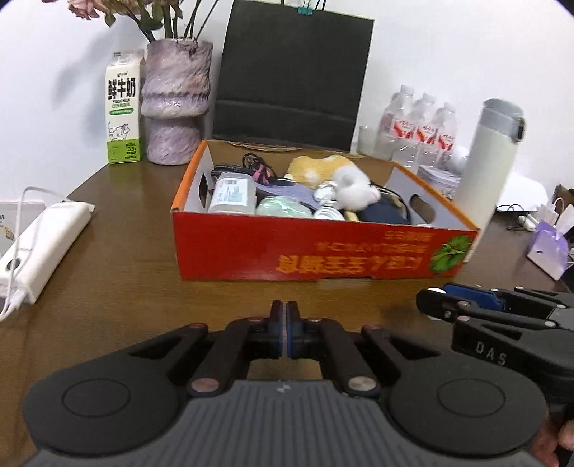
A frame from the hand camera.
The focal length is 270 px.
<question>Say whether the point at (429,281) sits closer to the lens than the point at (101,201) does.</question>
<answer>Yes.</answer>
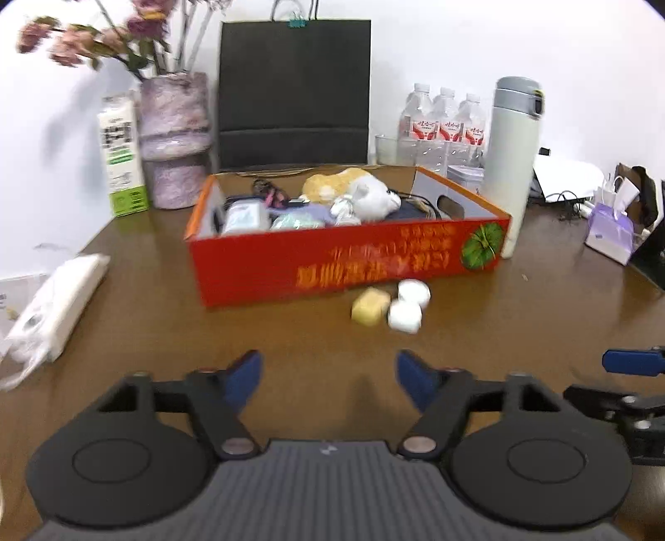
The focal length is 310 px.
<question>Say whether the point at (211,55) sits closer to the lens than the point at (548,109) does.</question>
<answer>Yes.</answer>
